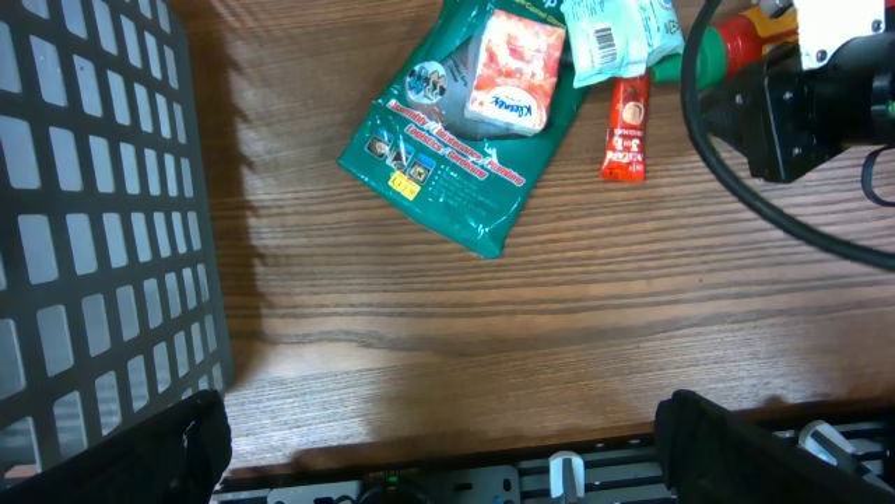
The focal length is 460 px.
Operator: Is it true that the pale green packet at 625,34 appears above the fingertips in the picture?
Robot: yes
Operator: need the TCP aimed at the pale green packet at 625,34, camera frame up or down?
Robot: up
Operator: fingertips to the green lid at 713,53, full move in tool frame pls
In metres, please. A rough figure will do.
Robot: 0.18 to the right, 0.06 up and 0.26 forward
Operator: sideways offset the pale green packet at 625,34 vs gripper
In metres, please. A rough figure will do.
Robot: 0.12 to the right
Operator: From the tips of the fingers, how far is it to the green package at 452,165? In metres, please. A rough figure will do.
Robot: 0.26
